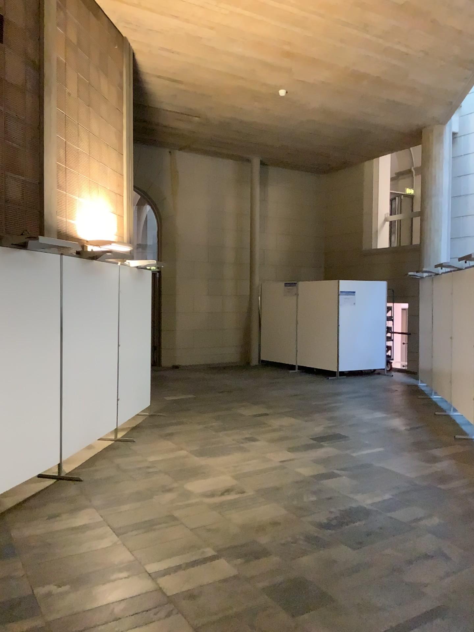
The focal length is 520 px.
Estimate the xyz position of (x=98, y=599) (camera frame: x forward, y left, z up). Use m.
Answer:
(2.70, 0.71, -1.50)

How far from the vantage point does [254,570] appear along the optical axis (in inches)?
118

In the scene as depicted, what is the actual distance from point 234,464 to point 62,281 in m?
2.24

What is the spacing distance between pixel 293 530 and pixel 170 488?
3.82ft

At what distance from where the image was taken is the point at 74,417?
4738 millimetres

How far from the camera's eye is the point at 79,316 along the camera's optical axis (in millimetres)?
4781

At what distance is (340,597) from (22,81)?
446cm

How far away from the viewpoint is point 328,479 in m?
4.46

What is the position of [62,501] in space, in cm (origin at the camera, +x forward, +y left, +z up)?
(396, 132, -145)

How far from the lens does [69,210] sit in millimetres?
4953

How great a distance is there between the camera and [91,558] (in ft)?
10.2

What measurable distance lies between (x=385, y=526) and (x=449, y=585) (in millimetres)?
710

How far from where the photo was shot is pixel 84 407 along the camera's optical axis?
16.2 ft

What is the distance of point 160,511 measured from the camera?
149 inches

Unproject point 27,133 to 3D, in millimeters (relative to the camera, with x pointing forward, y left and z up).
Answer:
(4438, 1766, 1486)

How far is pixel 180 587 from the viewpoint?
2811 millimetres
